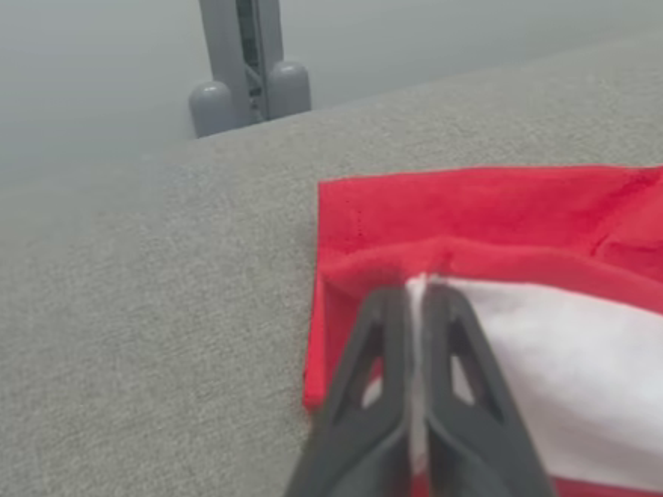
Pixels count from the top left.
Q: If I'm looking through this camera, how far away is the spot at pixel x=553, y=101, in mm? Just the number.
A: 426
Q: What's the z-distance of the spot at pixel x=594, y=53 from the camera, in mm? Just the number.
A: 480
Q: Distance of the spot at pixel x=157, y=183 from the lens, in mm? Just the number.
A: 394
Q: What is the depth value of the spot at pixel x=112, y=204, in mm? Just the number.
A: 380
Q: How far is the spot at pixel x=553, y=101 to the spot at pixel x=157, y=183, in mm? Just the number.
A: 228
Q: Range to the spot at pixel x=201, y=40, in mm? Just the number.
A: 665
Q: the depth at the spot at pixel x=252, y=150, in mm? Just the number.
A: 416
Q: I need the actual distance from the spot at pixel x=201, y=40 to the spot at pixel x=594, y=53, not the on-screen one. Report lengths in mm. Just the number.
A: 346
